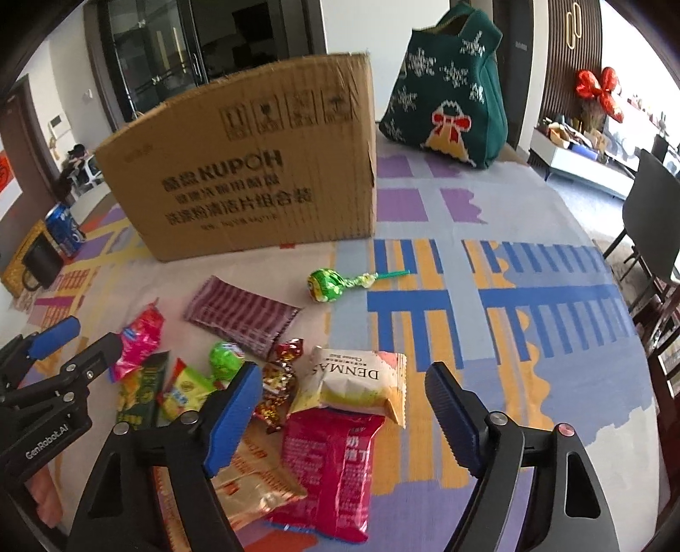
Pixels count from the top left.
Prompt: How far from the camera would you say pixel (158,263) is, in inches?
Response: about 9.3 in

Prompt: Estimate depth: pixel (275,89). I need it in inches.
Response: about 4.4 in

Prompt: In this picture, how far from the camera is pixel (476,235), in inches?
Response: about 8.5 in

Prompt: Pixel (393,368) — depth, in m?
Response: about 0.138 m

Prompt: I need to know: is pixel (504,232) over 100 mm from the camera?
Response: yep

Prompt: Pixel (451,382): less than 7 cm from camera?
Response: nope

